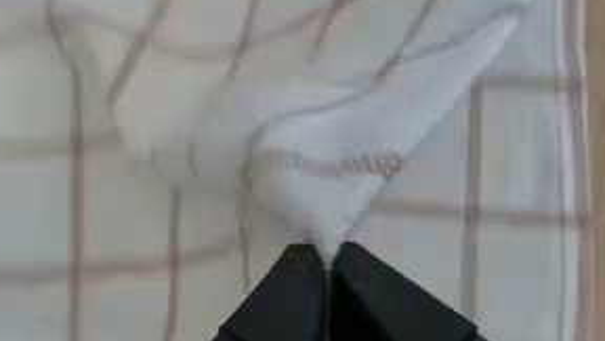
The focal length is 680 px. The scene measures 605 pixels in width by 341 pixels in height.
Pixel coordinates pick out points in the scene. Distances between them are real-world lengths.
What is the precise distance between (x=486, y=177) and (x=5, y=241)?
0.229 metres

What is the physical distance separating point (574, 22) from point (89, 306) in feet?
0.868

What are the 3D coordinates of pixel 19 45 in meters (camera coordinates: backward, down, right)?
(-0.345, -0.066, -0.149)

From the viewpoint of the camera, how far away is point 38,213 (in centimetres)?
32.3

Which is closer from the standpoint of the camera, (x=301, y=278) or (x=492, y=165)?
(x=301, y=278)

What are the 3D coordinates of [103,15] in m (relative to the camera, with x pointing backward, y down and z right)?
(-0.344, -0.080, -0.104)

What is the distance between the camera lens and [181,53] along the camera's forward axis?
0.334 metres

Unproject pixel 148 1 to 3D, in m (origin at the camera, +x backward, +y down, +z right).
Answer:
(-0.346, -0.088, -0.081)

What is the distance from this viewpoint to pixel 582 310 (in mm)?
301

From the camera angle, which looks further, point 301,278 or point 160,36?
point 160,36

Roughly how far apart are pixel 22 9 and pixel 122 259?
0.482 ft

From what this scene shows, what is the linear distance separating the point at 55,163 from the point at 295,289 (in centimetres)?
27.3

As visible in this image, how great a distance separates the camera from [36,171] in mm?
329

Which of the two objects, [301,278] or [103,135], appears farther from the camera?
[103,135]

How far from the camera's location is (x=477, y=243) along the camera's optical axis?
1.007 ft

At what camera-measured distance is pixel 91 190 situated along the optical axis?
32.4 cm

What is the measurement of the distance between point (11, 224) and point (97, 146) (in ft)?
0.186

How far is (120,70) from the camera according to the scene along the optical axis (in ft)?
1.096

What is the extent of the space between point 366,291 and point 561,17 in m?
0.286

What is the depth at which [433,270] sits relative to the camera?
0.999 ft

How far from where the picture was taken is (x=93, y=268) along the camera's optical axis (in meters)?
0.314
